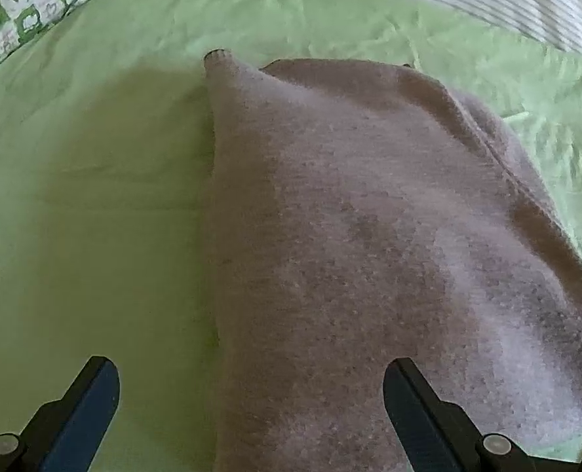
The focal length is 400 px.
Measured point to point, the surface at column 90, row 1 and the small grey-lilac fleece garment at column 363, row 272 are 0.457m apart.
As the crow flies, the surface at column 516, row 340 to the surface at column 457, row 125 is 0.152m.
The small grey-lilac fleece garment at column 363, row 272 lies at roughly 0.180m from the camera.
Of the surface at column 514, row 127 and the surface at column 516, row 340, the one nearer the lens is the surface at column 516, row 340.
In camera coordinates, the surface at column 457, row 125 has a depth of 0.258m.
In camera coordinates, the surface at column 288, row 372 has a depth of 0.153m.
